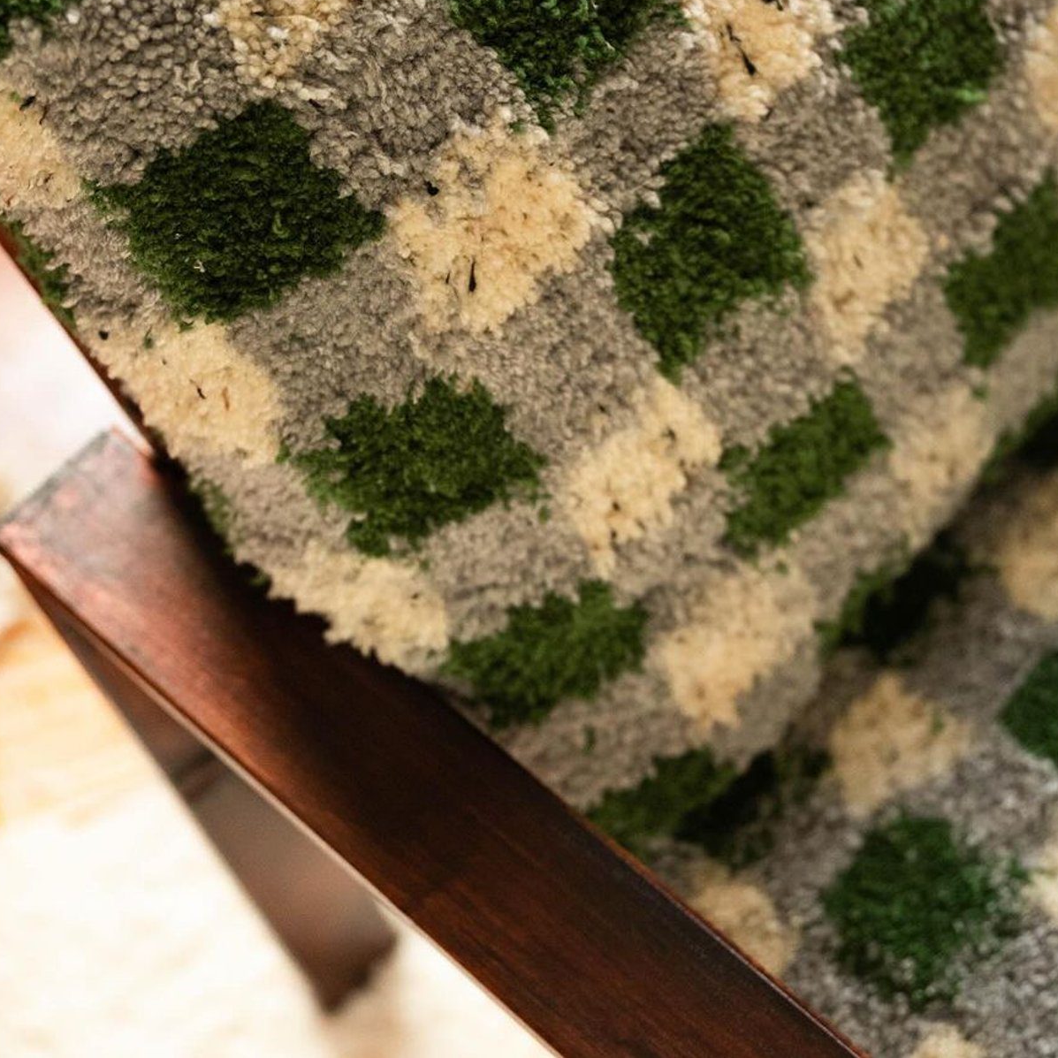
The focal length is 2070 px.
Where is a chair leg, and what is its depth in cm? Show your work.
Pixel: (256, 845)
Edge pixels: (38, 594), (368, 976)
Apparent span = sqrt((368 - 38)**2 + (976 - 594)**2) = 505 px
Real span ~ 18.0 cm
Depth = focal length * real span / apparent span = 2070 * 18.0 / 505 = 73.8 cm
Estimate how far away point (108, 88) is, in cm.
50.8
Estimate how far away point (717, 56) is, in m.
0.571
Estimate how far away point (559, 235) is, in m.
0.561
